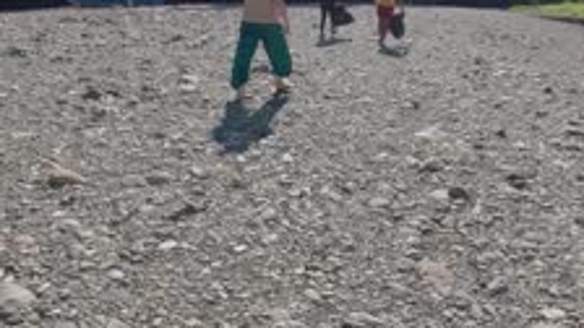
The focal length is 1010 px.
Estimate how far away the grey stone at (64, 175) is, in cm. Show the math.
Edges: (46, 183), (83, 177)
Actual size ≈ 26.1 cm
Size in the image = √((83 - 46)² + (183 - 177)²) = 37 px
Depth = focal length × actual size / size in the image = 1010 × 26.1 / 37 = 712.5 cm
